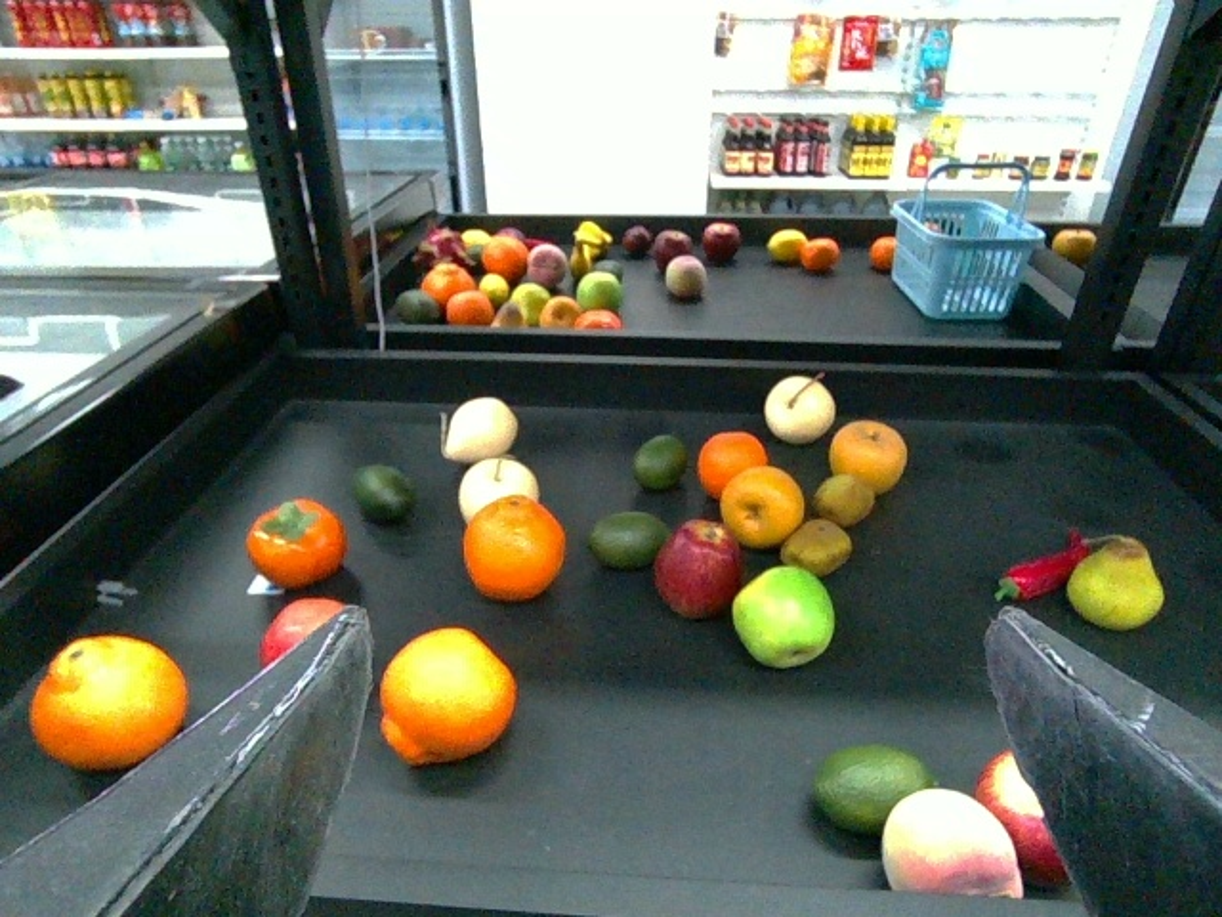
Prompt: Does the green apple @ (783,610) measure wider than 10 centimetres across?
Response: No

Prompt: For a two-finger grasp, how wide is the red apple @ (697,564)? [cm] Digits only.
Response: 7.9

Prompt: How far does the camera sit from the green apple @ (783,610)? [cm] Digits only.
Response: 62.3

